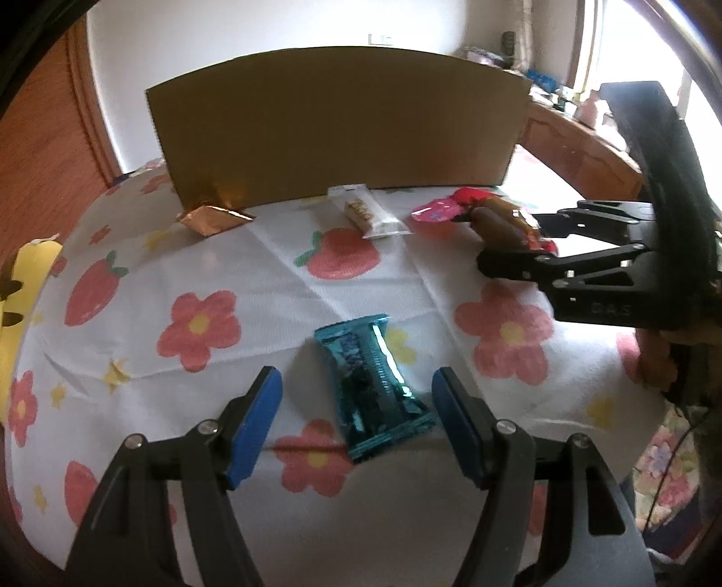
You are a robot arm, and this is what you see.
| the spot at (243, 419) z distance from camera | 0.08 m. |
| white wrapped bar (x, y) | (370, 212) |
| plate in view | False. |
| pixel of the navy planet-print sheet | Navy planet-print sheet not visible. |
